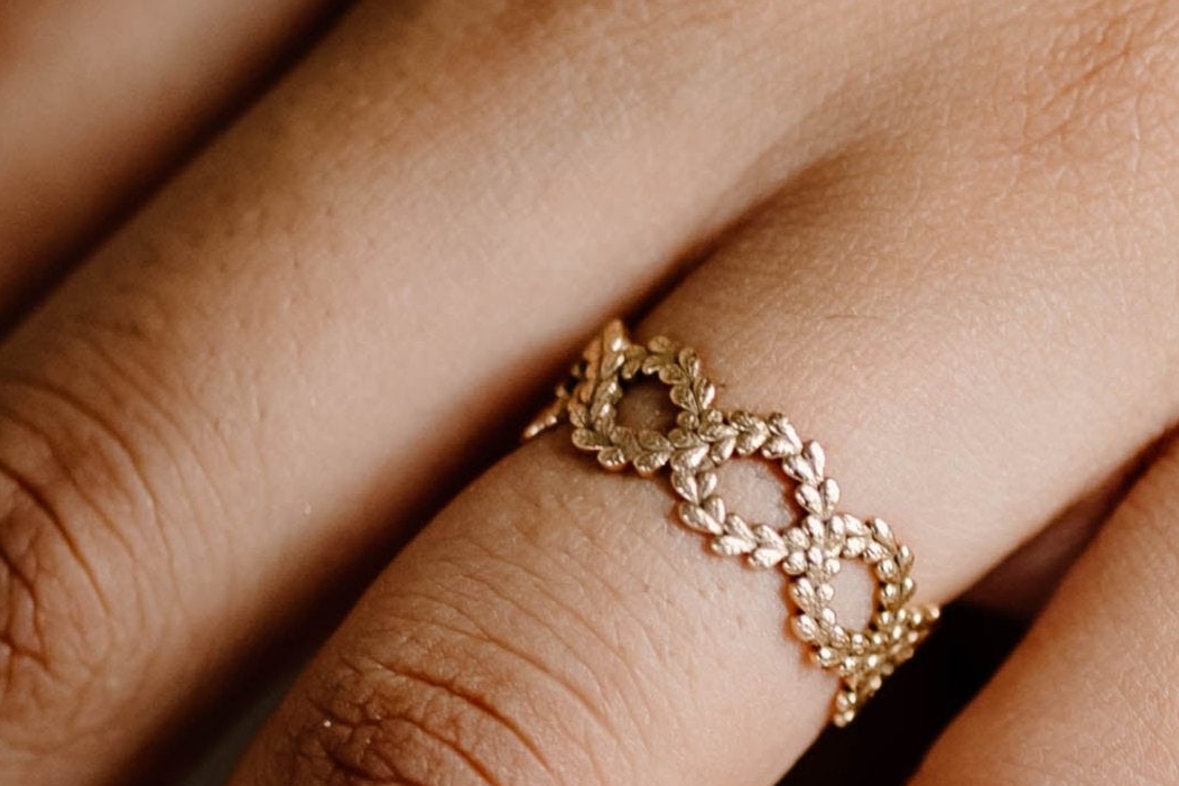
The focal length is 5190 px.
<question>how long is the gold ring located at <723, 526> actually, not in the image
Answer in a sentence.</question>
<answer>I'd guess 18 mm.</answer>
